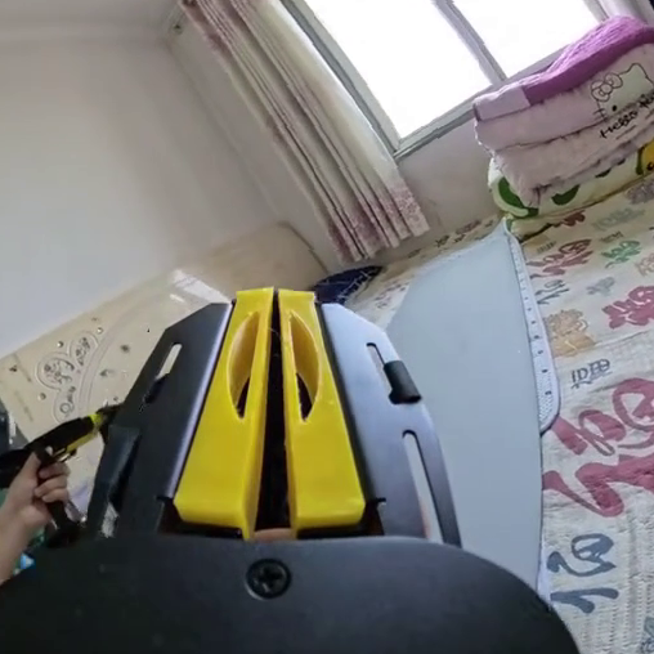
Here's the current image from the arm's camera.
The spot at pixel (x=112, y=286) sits 1.6 m from the camera.
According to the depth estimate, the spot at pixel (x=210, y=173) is 2.3 m from the camera.
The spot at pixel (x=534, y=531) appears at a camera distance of 0.4 m.
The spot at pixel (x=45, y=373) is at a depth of 1.3 m.
